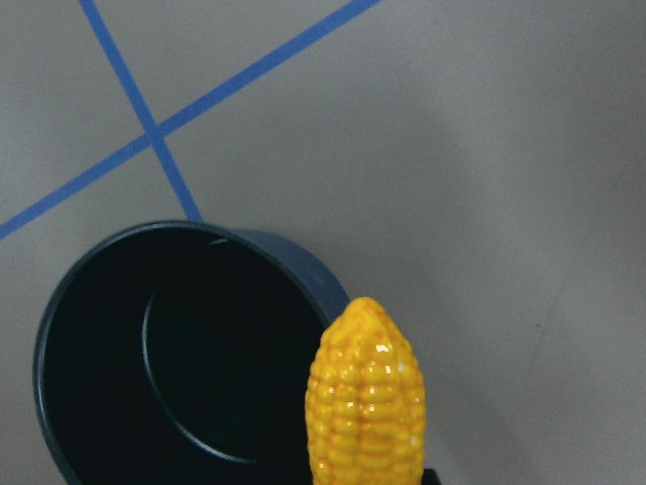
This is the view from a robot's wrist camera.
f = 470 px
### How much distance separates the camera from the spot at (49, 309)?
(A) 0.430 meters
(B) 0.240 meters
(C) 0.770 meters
B

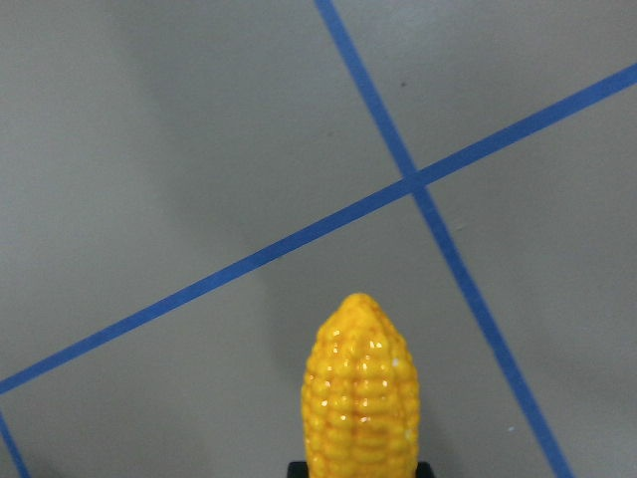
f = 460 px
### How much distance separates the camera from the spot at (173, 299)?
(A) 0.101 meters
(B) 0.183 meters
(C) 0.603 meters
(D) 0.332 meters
D

